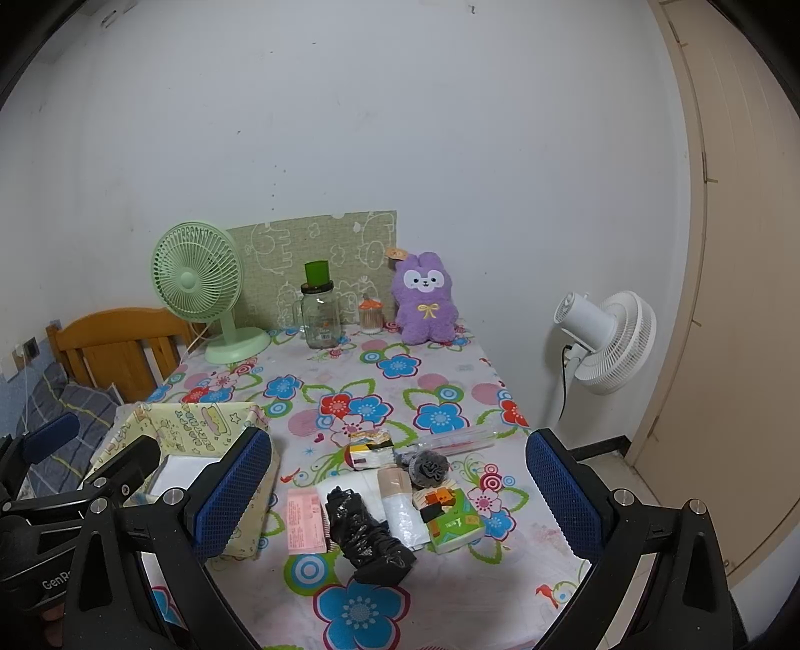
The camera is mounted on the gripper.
Prompt: If a person described the white padded pouch @ (400, 515) as being to the left of the white floor fan @ (607, 340) here, did they make an error? Format: JSON
Response: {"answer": "no"}

Prompt: If you cut the photo in half but wanted to keep the white floor fan @ (607, 340), which half would you keep, right or left? Format: JSON
Response: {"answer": "right"}

Prompt: If the white padded pouch @ (400, 515) were put where the white floor fan @ (607, 340) is and the white floor fan @ (607, 340) where the white padded pouch @ (400, 515) is, would the white floor fan @ (607, 340) be moving toward the camera? Format: JSON
Response: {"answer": "yes"}

Prompt: To nest the pink card @ (302, 520) onto the purple plush bunny @ (425, 299), which horizontal direction must the pink card @ (302, 520) move as the camera sees it: left or right? Format: JSON
Response: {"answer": "right"}

